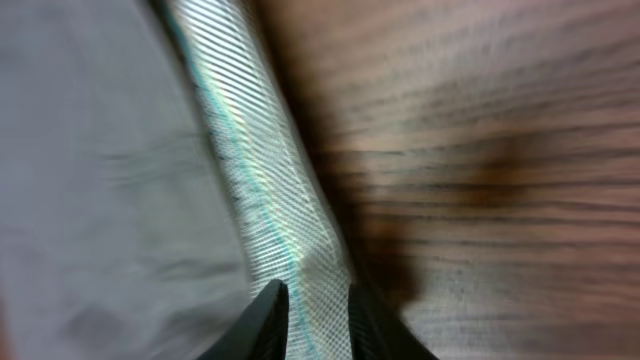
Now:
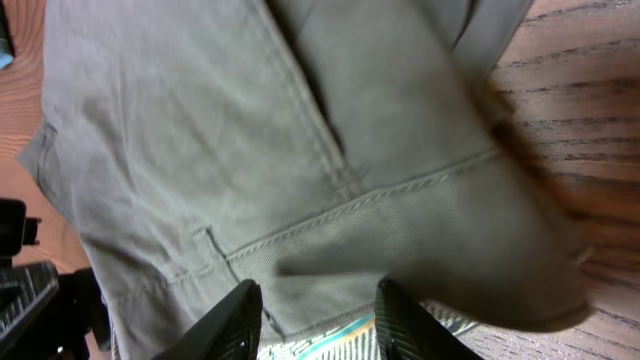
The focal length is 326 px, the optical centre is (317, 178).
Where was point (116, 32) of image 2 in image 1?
out of view
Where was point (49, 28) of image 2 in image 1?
out of view
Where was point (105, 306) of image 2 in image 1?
out of view
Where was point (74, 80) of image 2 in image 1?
out of view
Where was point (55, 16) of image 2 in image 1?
out of view
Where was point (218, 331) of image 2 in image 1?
on the gripper
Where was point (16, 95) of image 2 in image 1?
out of view
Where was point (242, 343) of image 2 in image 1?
on the gripper
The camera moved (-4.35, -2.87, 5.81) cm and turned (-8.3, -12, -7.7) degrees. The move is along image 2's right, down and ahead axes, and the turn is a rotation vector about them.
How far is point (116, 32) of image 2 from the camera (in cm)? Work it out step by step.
Match in image 1: out of view, so can't triangulate
Depth ~ 18.0 cm
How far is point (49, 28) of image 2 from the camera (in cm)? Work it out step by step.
Match in image 1: out of view, so can't triangulate
Depth ~ 24.0 cm
